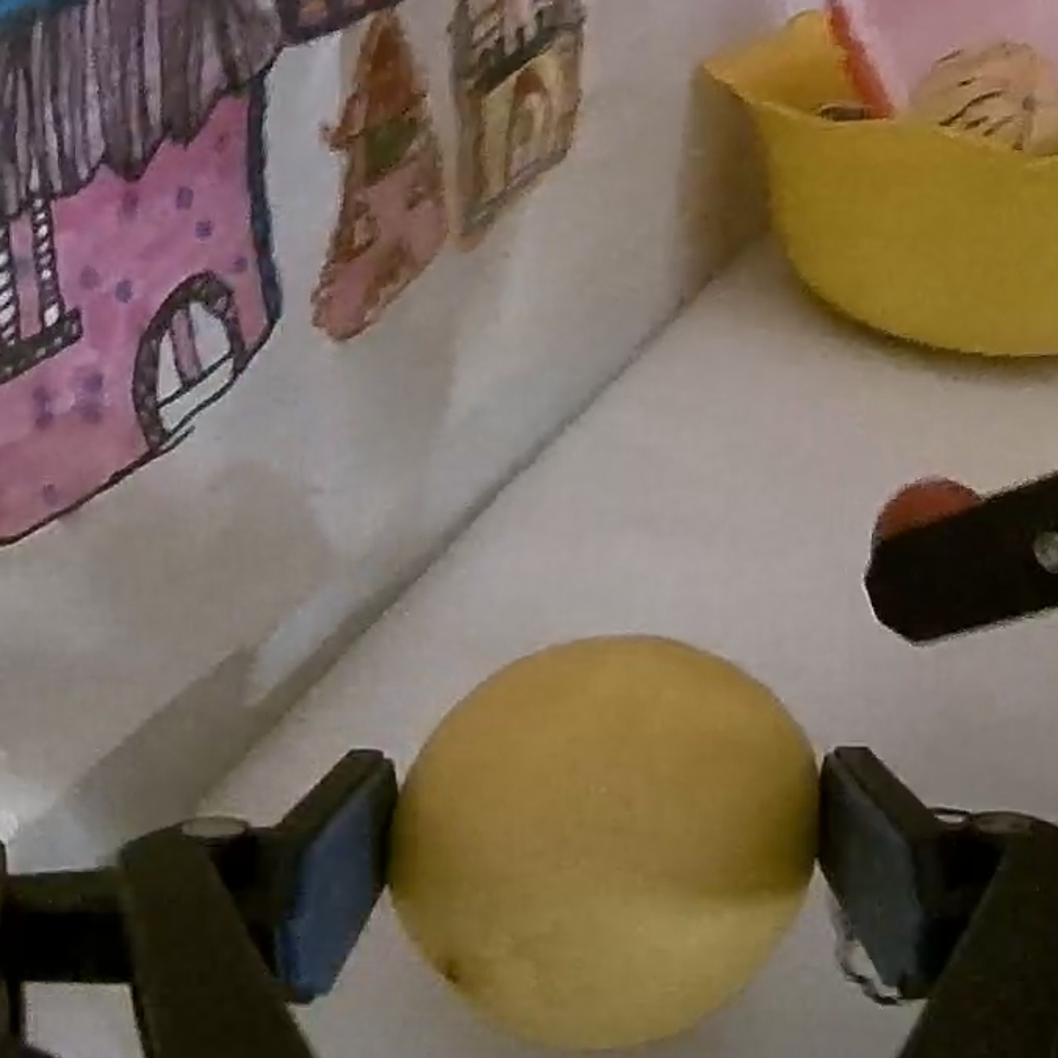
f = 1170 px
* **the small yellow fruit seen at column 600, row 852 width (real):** 53 mm.
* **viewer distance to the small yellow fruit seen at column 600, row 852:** 127 mm.
